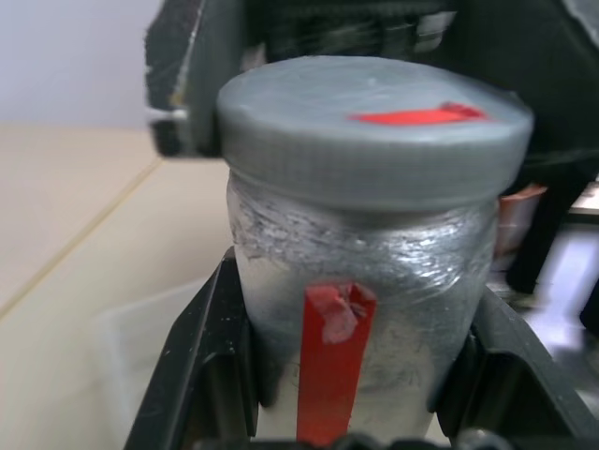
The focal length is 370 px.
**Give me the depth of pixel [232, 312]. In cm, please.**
roughly 6.5 cm

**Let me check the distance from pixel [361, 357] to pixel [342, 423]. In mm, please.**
roughly 17 mm

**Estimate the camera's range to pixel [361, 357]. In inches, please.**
roughly 2.3 in

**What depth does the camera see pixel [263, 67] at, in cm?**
roughly 6.9 cm

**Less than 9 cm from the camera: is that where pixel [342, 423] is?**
yes

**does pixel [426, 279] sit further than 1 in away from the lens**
yes

